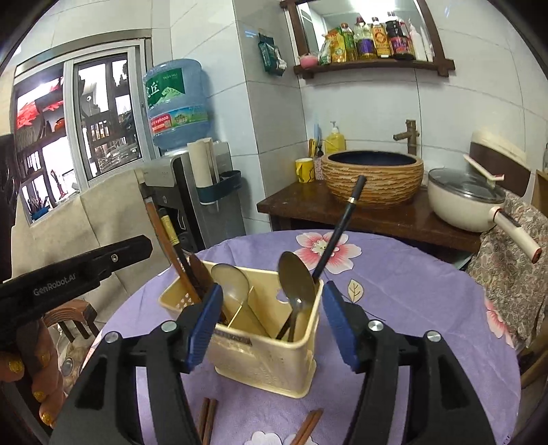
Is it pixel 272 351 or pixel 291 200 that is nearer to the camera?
pixel 272 351

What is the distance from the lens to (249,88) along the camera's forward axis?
2.155ft

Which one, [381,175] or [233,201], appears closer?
[381,175]

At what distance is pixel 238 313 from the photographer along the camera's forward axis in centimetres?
17.2

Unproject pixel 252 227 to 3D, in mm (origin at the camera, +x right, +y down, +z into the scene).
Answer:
(-97, -20, 995)

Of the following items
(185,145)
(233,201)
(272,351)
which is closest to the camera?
(272,351)

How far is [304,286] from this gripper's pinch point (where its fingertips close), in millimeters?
40

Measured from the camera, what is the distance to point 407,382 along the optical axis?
0.558 ft

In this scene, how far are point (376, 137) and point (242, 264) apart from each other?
82.7 centimetres

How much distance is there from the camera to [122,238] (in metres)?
0.81

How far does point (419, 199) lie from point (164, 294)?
79.9cm

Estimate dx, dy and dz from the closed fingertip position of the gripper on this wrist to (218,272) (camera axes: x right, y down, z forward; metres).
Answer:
(-0.050, 0.000, 0.051)

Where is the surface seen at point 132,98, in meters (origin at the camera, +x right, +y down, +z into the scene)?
(-0.691, -0.650, 0.696)

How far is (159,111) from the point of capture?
62.5 centimetres

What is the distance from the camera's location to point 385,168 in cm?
50.8

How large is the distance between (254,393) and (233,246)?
0.36 m

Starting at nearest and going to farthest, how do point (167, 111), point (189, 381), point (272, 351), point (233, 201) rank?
point (272, 351), point (189, 381), point (167, 111), point (233, 201)

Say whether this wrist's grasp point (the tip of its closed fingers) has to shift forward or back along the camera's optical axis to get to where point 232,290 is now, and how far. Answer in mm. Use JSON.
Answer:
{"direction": "forward", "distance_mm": 50}

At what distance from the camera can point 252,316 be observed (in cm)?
19.2

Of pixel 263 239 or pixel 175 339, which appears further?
pixel 263 239

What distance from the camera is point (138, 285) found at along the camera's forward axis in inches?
35.59

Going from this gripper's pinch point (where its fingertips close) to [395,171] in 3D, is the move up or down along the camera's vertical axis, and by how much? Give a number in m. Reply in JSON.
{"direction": "up", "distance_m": 0.206}

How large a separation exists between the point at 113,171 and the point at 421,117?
1.42m

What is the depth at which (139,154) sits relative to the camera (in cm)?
85.3

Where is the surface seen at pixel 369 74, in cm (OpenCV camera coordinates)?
(43.2, -70.6, 67.4)

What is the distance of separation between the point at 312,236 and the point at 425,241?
326 millimetres

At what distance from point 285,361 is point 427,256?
391 mm
